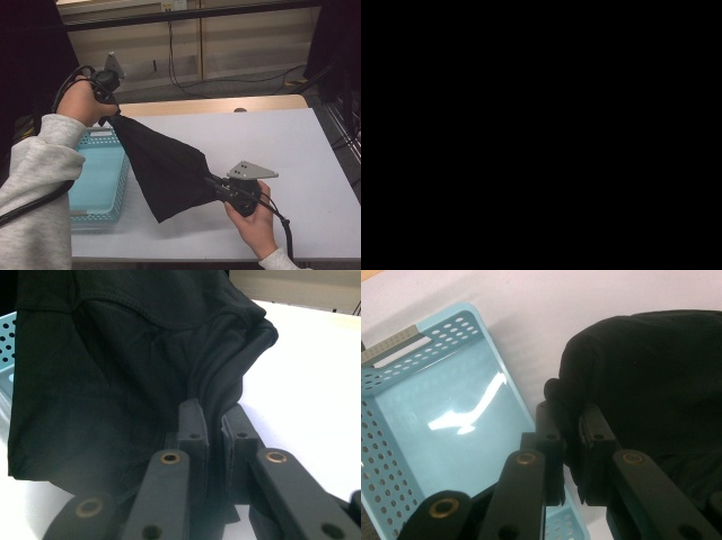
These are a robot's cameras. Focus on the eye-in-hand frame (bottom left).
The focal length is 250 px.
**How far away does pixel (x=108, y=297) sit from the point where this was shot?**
~147 millimetres

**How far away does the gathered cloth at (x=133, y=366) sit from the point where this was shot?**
~153 millimetres

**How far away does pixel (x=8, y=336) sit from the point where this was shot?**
~410 millimetres

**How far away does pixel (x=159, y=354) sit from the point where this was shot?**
~155 millimetres

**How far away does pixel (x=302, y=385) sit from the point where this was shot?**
~287 millimetres

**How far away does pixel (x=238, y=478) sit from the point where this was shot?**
~82 millimetres

